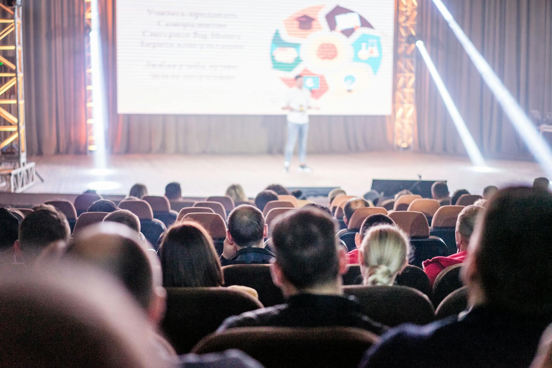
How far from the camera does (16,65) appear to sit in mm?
7309

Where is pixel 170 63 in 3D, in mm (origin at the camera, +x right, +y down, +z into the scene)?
(-1797, -2042, 9617)

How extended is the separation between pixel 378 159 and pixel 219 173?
3415 mm

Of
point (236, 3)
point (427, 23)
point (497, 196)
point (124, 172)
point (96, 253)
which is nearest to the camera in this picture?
point (96, 253)

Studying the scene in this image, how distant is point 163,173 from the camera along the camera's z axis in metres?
8.32

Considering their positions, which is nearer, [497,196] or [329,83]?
[497,196]

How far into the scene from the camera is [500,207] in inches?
41.4

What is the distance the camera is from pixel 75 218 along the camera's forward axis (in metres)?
3.94

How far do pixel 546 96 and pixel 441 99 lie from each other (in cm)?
218

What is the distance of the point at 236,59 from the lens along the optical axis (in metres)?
9.90

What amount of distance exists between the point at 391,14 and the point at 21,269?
10.2 meters

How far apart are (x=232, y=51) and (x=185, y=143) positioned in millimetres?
2177

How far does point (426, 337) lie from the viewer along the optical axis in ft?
3.43

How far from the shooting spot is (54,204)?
3.96 meters

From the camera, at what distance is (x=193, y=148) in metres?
11.0

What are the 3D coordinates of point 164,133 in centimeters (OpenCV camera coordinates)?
(-214, -97, 1092)

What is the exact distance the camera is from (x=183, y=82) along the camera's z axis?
9742 millimetres

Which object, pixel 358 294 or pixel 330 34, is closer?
pixel 358 294

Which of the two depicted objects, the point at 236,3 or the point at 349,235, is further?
the point at 236,3

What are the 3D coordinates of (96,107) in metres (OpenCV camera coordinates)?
(-3.25, -1.38, 10.26)

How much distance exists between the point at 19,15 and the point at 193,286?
709 cm

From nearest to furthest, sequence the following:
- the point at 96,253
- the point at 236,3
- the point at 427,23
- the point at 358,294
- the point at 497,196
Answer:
the point at 96,253
the point at 497,196
the point at 358,294
the point at 236,3
the point at 427,23

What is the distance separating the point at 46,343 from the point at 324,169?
335 inches
